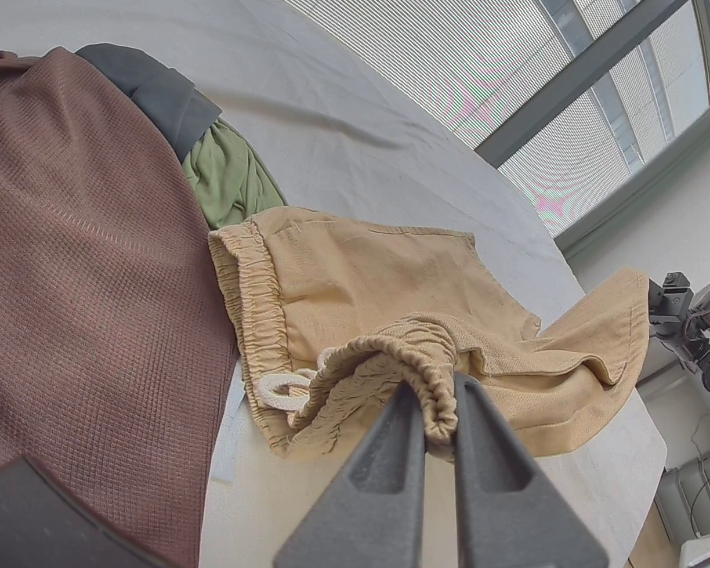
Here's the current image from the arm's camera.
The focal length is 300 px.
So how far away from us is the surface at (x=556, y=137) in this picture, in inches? 47.7 inches
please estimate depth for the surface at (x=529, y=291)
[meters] 0.626 meters
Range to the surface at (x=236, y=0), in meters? 0.489 meters
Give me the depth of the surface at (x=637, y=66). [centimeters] 81.9 centimeters
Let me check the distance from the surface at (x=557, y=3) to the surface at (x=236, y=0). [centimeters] 126.8 centimeters
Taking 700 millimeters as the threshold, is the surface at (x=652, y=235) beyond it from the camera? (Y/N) Y
